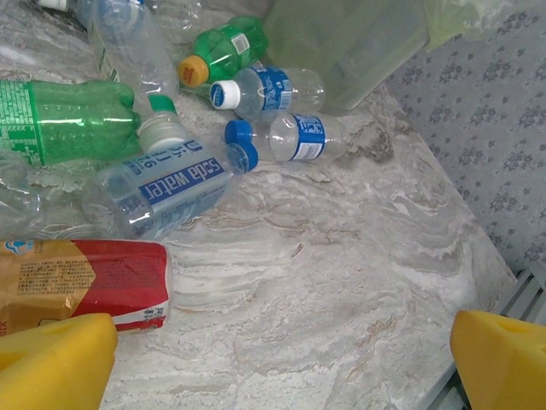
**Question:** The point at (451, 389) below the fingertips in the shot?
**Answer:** yes

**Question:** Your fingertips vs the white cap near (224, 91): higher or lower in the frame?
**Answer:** lower

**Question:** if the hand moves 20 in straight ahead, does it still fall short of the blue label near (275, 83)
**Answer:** no

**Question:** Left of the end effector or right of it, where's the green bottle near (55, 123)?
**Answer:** left

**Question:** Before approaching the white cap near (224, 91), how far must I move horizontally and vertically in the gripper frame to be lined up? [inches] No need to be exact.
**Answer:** left 2 in and up 1 in

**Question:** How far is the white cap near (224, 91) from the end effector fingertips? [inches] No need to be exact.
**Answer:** ~12 in

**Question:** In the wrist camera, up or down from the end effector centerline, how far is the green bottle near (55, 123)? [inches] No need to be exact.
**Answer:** up 1 in

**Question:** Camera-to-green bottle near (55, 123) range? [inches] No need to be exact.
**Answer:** ~9 in

